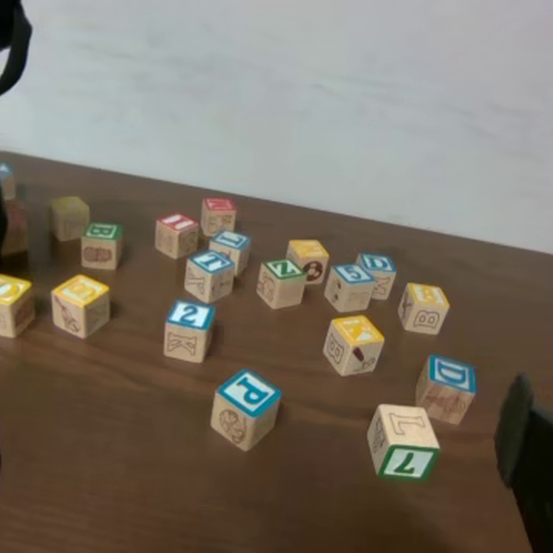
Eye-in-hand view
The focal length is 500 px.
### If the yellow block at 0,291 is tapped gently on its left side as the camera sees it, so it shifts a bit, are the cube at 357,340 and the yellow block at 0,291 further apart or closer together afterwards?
closer together

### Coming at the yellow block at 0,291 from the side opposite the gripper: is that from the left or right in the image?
left

